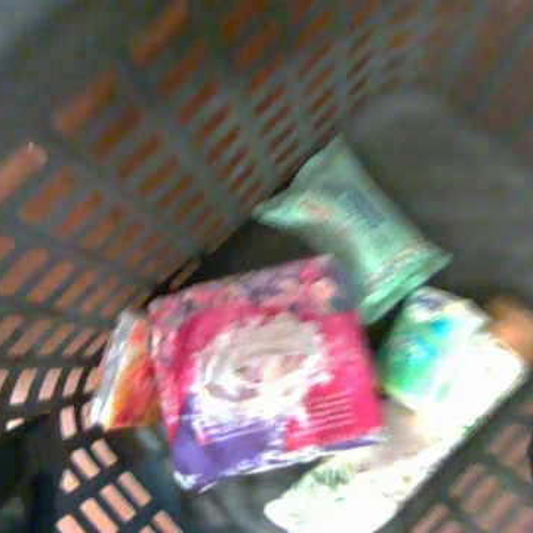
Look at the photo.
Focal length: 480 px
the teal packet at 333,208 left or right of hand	Right
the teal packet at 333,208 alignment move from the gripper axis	2.2 centimeters to the right and 3.6 centimeters down
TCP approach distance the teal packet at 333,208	24.2 centimeters
